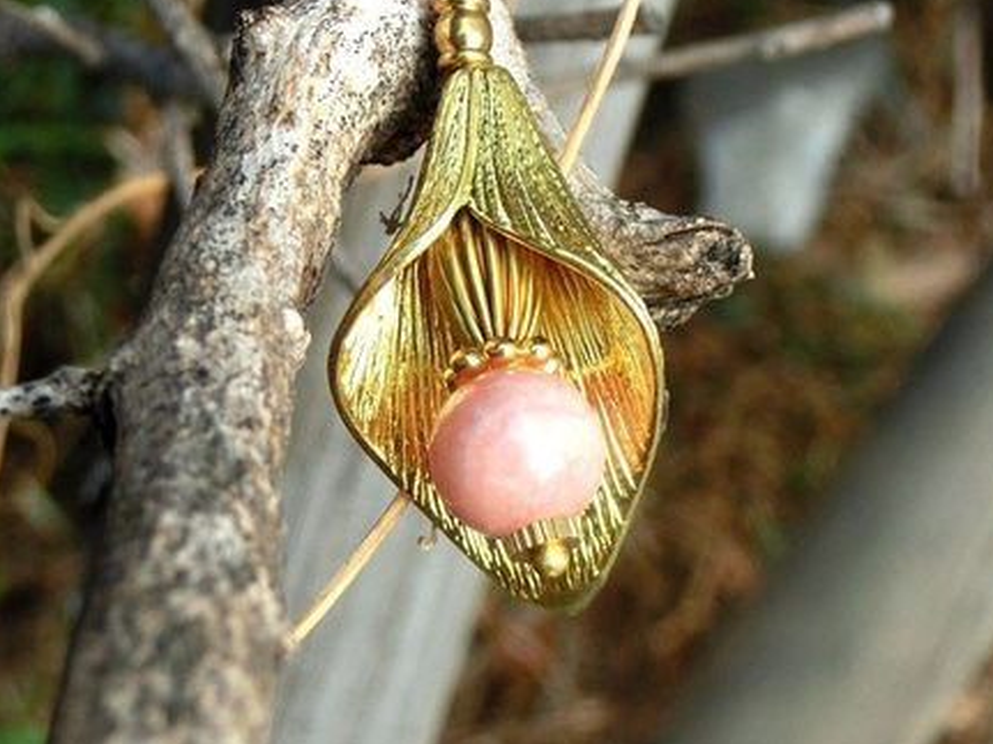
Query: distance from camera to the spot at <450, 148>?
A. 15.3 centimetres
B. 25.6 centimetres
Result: A.
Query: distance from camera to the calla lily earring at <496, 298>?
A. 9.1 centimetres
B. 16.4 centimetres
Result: B.
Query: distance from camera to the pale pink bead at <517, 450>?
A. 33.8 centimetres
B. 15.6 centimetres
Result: B.
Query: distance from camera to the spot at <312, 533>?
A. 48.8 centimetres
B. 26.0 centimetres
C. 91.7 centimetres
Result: B.
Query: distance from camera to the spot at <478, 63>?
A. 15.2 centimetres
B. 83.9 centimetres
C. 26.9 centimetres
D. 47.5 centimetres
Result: A.
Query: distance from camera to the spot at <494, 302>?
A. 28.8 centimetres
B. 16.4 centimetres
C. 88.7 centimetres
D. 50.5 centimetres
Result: B.
